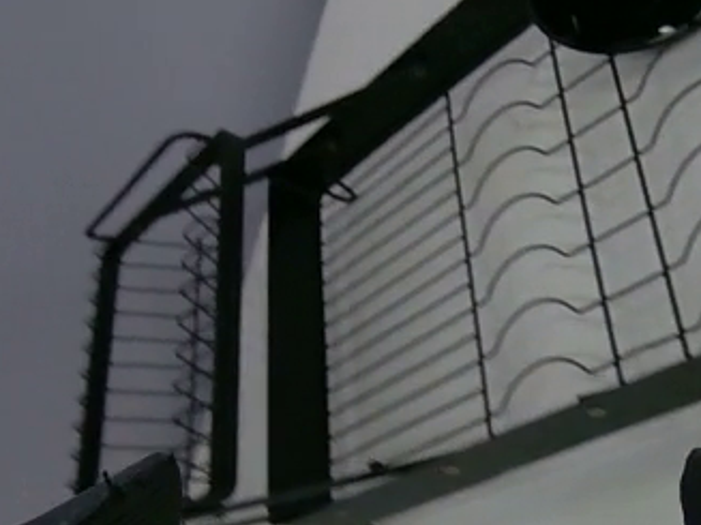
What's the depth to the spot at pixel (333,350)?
The camera is separated from the spot at pixel (333,350) by 0.626 m.
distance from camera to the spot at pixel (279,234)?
The spot at pixel (279,234) sits 0.648 m from the camera.
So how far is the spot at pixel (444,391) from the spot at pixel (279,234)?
The Euclidean distance from the spot at pixel (444,391) to the spot at pixel (279,234) measures 0.198 m.
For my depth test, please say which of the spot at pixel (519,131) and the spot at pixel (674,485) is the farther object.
Between the spot at pixel (674,485) and the spot at pixel (519,131), the one that lies farther from the camera is the spot at pixel (519,131).
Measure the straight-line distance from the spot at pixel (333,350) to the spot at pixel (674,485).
A straight line from the spot at pixel (333,350) to the spot at pixel (674,485) would be 0.299 m long.
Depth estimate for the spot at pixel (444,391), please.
The depth of the spot at pixel (444,391) is 0.518 m.
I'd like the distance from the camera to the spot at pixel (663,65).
The camera is separated from the spot at pixel (663,65) by 0.453 m.
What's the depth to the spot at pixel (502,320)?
The estimated depth of the spot at pixel (502,320) from the camera is 0.496 m.
